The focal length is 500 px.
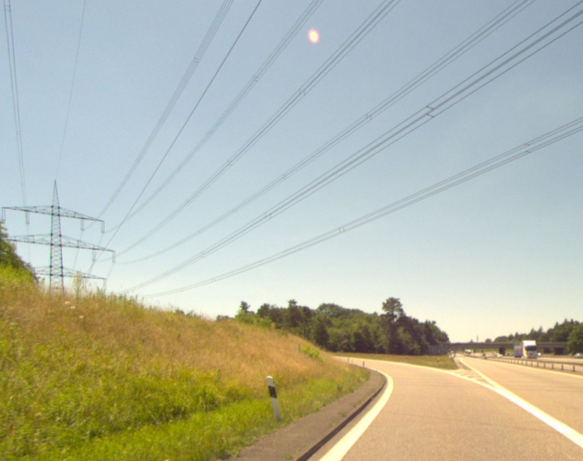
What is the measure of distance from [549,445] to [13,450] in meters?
7.95

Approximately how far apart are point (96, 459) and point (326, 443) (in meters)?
3.58

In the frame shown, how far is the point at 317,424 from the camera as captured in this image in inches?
434

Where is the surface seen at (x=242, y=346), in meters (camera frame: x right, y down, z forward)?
(-1.83, 4.64, 21.17)

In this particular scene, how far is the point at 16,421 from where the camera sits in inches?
319

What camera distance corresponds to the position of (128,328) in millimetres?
17447

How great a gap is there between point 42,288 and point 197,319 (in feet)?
25.5

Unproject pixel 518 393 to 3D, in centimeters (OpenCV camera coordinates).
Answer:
(913, 630, 1833)

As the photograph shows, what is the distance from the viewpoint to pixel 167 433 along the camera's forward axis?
8975 millimetres

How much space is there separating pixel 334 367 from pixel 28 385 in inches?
992

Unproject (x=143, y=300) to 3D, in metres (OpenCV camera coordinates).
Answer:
(-5.00, 2.67, 20.37)

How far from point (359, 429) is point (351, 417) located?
4.33ft

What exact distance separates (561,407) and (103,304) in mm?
14977

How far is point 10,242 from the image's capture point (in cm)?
5503

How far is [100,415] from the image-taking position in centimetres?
918

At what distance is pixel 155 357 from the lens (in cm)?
1567

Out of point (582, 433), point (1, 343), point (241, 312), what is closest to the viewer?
point (582, 433)

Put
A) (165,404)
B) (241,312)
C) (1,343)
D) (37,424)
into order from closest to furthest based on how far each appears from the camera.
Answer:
(37,424)
(165,404)
(1,343)
(241,312)

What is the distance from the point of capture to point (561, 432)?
29.4ft

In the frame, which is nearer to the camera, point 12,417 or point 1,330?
point 12,417

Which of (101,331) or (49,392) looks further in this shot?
(101,331)

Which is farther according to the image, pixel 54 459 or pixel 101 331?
pixel 101 331

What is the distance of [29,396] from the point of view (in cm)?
858
